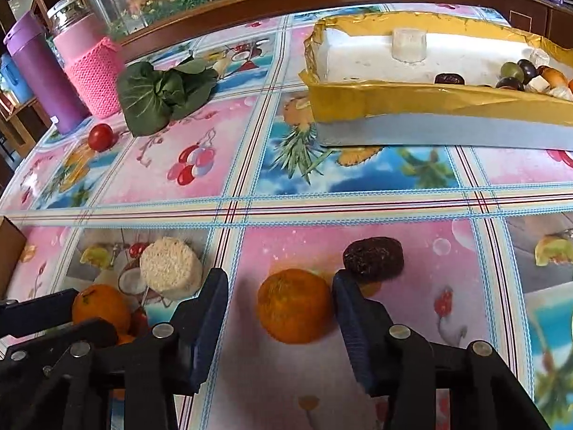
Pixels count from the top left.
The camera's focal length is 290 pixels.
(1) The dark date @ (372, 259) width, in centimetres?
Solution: 2.0 centimetres
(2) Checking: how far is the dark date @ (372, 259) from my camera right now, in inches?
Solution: 4.7 inches
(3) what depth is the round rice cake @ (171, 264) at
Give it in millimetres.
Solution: 132 millimetres
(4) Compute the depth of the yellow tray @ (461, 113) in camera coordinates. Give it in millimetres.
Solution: 137 millimetres
